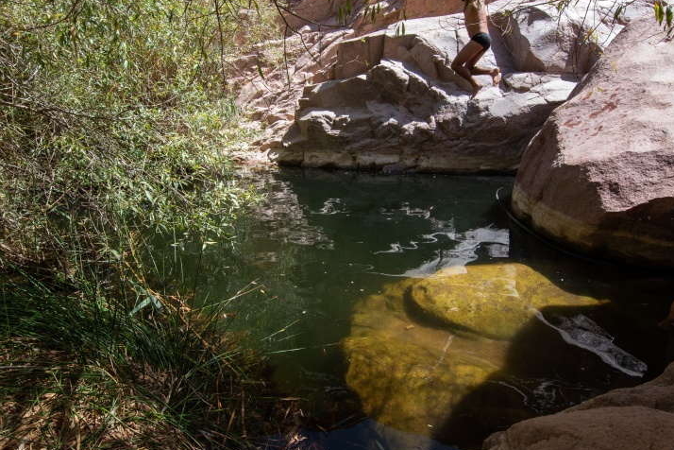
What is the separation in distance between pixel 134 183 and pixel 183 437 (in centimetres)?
255

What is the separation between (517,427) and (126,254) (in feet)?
10.4

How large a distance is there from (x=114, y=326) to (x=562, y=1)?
3.41 metres

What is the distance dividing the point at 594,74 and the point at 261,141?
866cm

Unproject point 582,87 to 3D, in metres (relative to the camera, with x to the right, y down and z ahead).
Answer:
(3.81, -2.13, 7.39)

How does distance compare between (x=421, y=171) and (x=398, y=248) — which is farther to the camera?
(x=421, y=171)

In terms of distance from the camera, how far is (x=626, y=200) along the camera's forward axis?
5.28 metres

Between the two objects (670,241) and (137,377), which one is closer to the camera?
(137,377)

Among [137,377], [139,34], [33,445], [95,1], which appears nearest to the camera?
[33,445]

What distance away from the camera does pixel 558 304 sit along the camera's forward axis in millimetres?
4550

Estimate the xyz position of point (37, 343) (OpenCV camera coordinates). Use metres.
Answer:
(-1.63, 0.64, 2.59)

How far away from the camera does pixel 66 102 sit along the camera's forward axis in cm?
415

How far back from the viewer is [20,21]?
4397 millimetres

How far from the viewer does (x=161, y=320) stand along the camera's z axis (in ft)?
10.9

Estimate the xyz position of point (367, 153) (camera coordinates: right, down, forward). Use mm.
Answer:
(786, -1836, 12224)

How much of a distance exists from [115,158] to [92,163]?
188 mm

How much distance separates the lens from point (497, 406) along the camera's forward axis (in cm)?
322

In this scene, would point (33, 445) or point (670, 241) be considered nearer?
point (33, 445)

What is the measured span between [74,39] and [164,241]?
4003 millimetres

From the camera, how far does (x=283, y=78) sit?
15.5 m

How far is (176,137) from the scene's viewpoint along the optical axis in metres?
4.90

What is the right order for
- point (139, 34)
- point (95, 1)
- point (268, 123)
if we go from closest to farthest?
point (95, 1)
point (139, 34)
point (268, 123)

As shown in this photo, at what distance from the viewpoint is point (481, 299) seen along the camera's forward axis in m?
4.60
